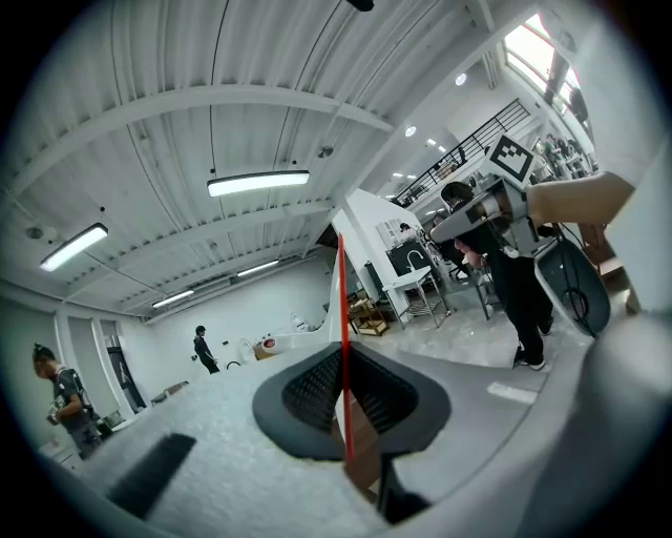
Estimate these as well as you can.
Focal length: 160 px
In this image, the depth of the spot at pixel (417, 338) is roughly 2.09 m.
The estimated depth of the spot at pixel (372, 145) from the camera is 2.11 m.
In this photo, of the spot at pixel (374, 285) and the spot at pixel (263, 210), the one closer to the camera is the spot at pixel (263, 210).
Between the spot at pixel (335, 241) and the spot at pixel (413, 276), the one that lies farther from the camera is the spot at pixel (335, 241).
